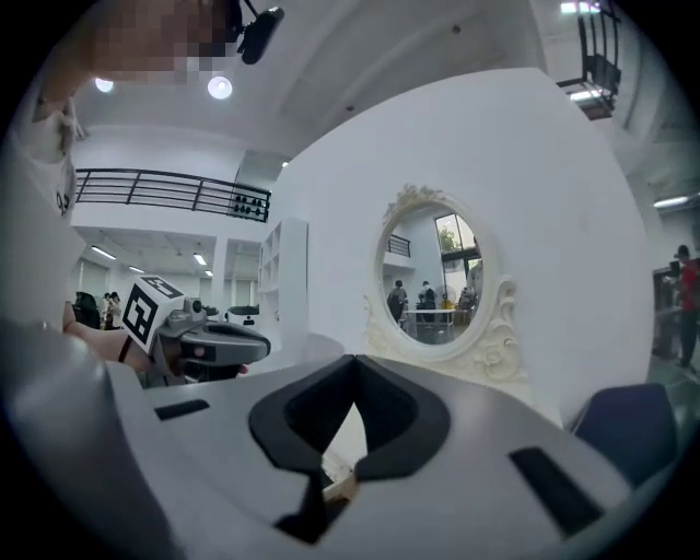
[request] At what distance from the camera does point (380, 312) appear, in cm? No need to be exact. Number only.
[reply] 74
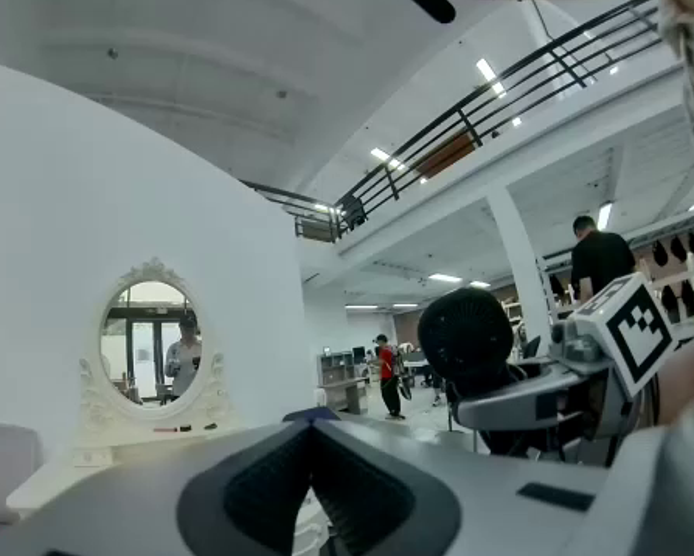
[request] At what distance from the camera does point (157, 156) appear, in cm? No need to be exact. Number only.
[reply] 98
